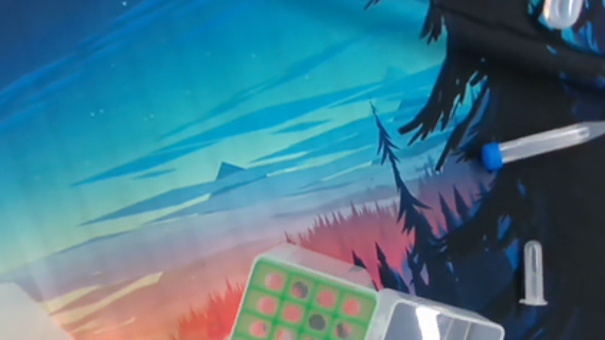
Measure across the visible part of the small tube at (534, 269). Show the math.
Physical size ≈ 5.3 cm
Edge pixels: (534, 241), (534, 304)
Size in the image = 304 − 241 = 63 px
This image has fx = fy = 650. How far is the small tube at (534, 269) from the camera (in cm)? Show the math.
Depth = focal length × physical size / size in the image = 650 × 5.3 / 63 = 54.7 cm
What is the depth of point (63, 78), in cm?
55.0
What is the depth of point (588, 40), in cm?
52.6
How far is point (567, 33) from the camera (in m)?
0.526
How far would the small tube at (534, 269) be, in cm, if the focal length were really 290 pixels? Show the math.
Depth = focal length × physical size / size in the image = 290 × 5.3 / 63 = 24.4 cm
